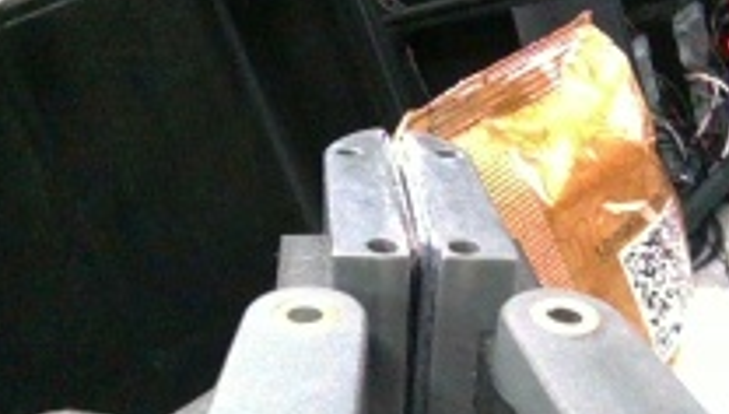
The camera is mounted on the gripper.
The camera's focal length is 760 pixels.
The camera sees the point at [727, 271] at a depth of 161.9 cm.
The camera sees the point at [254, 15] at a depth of 142.2 cm.
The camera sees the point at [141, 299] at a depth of 128.8 cm.
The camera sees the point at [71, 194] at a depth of 120.2 cm.
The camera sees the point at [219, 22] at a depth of 137.3 cm.
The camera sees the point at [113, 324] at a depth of 125.3 cm.
